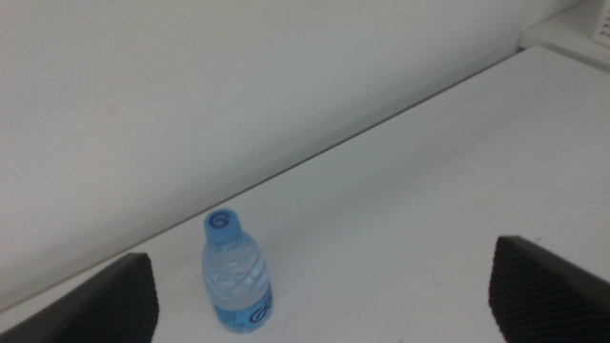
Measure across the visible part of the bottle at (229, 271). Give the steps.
Real size ≈ 6.2 cm
Edges: (204, 278), (265, 263)
Size in pixels = √((265 - 204)² + (278 - 263)²) = 63 px
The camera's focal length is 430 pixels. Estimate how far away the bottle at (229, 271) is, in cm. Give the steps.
Distance = focal length × real size / size in pixels = 430 × 6.2 / 63 = 42.3 cm
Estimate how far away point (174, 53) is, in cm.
51.7
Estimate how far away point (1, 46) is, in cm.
41.0
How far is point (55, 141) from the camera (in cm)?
49.2
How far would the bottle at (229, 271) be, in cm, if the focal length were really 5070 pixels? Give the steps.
Distance = focal length × real size / size in pixels = 5070 × 6.2 / 63 = 499.0 cm
